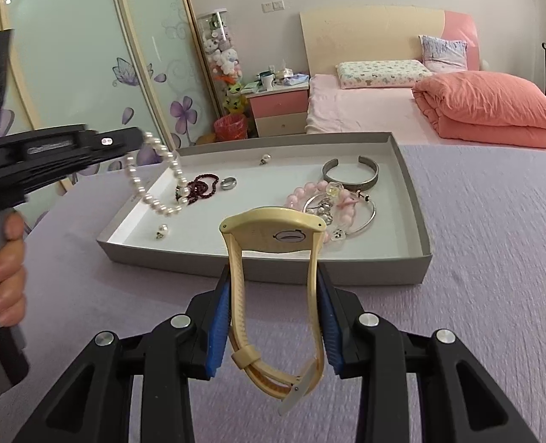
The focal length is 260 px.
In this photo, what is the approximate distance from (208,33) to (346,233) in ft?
6.851

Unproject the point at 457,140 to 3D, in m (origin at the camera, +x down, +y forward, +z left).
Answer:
(-0.321, 0.849, -0.767)

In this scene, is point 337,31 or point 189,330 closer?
point 189,330

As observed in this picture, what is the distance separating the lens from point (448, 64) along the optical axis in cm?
135.3

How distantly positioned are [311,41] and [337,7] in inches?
14.06

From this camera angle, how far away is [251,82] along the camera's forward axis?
198.5 cm

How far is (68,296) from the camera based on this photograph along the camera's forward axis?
238mm

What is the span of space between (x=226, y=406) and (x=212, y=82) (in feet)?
7.607

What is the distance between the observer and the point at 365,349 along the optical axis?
69 mm

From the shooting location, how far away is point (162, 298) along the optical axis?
220mm

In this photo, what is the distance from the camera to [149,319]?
0.204m

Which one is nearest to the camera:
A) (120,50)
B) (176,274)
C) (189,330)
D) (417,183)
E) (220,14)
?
(189,330)

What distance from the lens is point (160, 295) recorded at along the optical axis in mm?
223

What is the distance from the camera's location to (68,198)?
1.487 ft

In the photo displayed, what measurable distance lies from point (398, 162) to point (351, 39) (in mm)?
1884

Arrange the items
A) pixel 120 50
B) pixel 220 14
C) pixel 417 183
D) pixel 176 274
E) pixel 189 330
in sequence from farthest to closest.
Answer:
pixel 220 14 → pixel 120 50 → pixel 417 183 → pixel 176 274 → pixel 189 330

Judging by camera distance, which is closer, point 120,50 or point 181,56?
point 120,50

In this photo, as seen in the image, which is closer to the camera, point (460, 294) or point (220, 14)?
point (460, 294)

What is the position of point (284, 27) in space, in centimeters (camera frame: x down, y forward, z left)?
(-151.3, 164.2, -9.0)

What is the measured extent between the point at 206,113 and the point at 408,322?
220.5 cm

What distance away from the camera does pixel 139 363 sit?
2.59 inches

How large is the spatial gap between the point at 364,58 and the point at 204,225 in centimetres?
199.2

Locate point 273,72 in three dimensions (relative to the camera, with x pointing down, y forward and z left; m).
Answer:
(-1.196, 1.863, -0.003)
